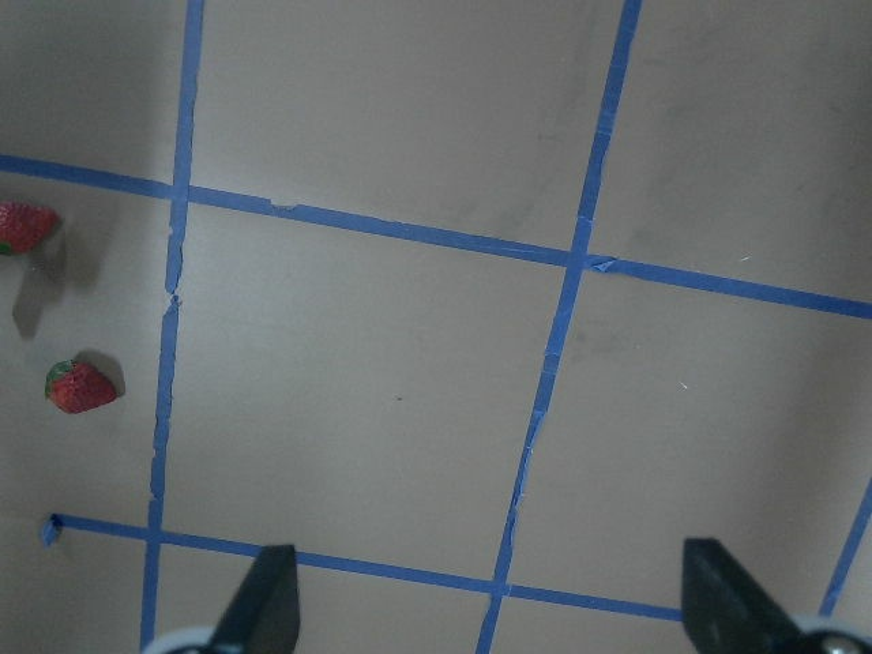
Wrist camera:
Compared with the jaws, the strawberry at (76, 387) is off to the left.
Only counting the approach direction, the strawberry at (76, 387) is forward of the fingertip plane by 220 mm.
